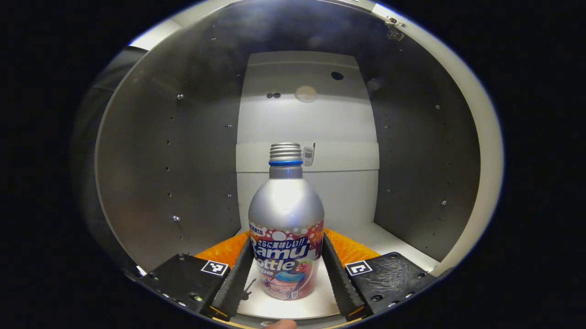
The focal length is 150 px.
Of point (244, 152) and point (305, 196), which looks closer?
point (305, 196)

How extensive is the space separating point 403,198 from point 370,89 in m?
0.323

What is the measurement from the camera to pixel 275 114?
325mm

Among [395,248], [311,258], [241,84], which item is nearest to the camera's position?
[311,258]

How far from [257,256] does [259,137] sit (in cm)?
27.8

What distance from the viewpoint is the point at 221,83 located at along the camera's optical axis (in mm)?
211

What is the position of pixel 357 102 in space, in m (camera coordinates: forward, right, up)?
(0.326, 0.172, 0.192)

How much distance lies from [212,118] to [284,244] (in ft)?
0.758

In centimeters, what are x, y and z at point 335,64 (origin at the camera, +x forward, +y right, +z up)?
(33.3, 13.3, 36.0)

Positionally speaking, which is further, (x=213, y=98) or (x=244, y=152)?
(x=244, y=152)

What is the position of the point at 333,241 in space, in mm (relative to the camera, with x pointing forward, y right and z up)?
(113, 37, -77)

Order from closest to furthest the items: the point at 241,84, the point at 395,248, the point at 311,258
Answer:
the point at 311,258 < the point at 395,248 < the point at 241,84

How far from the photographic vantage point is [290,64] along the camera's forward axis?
0.332 metres

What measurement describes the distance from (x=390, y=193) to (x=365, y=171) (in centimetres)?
8.9

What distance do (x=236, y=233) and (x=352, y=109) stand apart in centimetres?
44.4

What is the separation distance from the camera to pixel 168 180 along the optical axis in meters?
0.115

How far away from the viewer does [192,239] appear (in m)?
0.136

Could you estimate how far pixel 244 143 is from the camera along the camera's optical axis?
1.057 feet

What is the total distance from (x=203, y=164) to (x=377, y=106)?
0.398m

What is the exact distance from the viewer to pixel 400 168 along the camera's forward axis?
9.10 inches

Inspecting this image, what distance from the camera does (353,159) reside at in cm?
32.0

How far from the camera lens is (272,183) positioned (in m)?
0.109

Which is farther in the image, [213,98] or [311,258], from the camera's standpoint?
[213,98]
